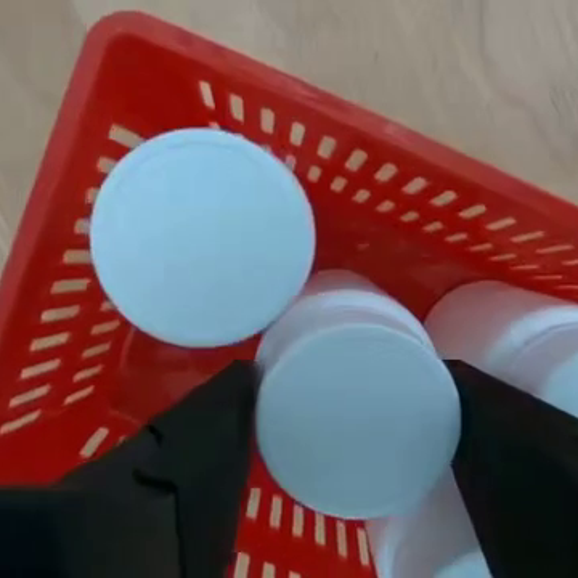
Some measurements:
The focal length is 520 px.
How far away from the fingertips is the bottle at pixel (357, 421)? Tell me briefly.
Around 1.0 inches, I'd say.
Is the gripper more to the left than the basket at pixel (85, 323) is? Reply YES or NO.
NO
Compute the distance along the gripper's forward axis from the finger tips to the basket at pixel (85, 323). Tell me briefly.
0.8 inches or so.
